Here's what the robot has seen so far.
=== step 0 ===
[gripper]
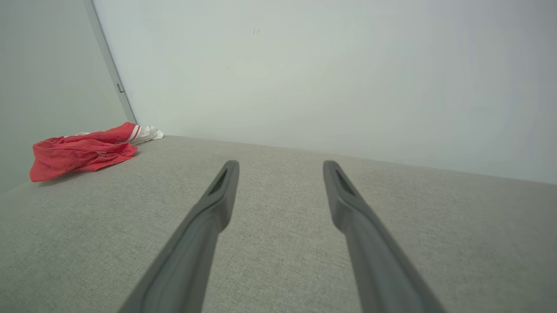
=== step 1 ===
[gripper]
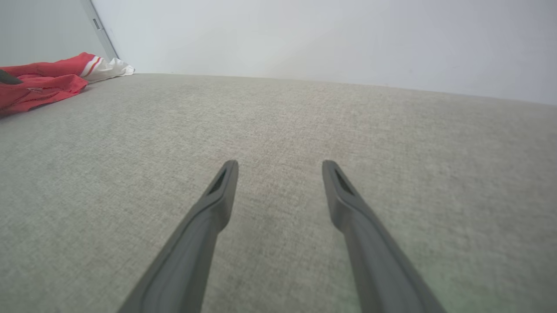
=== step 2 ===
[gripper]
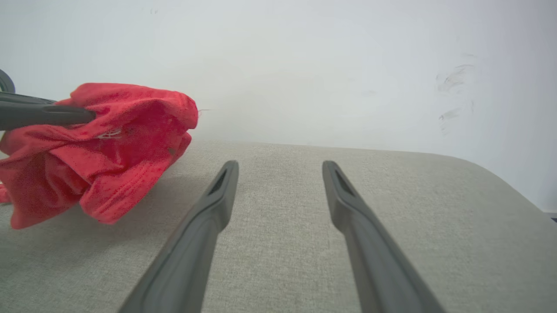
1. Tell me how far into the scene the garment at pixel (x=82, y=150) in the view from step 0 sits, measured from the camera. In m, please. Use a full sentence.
The distance between the lens and the garment at pixel (x=82, y=150) in the view from step 0 is 0.402 meters.
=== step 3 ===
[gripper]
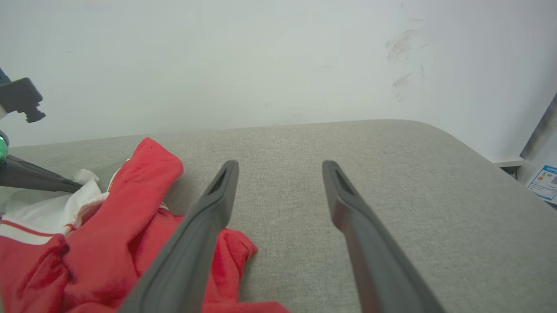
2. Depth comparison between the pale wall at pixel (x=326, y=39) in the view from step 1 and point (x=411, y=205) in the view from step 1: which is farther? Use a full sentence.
Depth comparison of the pale wall at pixel (x=326, y=39) in the view from step 1 and point (x=411, y=205) in the view from step 1: the farther is the pale wall at pixel (x=326, y=39) in the view from step 1.
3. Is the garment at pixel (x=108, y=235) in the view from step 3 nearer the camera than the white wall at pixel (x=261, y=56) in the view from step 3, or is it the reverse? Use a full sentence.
Between the white wall at pixel (x=261, y=56) in the view from step 3 and the garment at pixel (x=108, y=235) in the view from step 3, the nearer to the camera turns out to be the garment.
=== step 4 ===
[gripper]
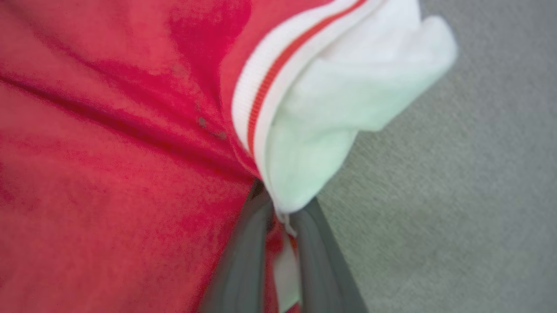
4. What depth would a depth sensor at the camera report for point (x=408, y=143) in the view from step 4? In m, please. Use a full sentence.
Point (x=408, y=143) in the view from step 4 has a depth from the camera of 0.111 meters.
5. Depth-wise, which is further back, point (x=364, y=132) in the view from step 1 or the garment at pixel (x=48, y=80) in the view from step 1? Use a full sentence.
Of the two, point (x=364, y=132) in the view from step 1 and the garment at pixel (x=48, y=80) in the view from step 1, the farther is the garment at pixel (x=48, y=80) in the view from step 1.
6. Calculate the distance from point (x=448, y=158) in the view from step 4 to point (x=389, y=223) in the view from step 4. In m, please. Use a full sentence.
The distance of point (x=448, y=158) in the view from step 4 from point (x=389, y=223) in the view from step 4 is about 0.050 meters.
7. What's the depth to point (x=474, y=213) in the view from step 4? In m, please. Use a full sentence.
The distance between the lens and point (x=474, y=213) in the view from step 4 is 0.125 meters.
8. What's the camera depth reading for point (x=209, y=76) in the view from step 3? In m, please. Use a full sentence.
Looking through the camera, point (x=209, y=76) in the view from step 3 is about 0.540 meters away.
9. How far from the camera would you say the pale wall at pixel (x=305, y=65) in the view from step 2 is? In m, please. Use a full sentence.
The camera depth at the pale wall at pixel (x=305, y=65) in the view from step 2 is 0.518 meters.
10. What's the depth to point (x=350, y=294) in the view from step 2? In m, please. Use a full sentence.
The camera is separated from point (x=350, y=294) in the view from step 2 by 0.172 meters.
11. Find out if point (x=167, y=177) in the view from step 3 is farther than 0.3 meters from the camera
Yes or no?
No
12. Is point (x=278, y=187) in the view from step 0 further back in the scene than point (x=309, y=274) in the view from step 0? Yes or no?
Yes
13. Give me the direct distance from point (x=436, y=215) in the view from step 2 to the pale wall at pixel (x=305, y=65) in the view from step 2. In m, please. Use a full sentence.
Measured point to point, point (x=436, y=215) in the view from step 2 and the pale wall at pixel (x=305, y=65) in the view from step 2 are 0.416 meters apart.
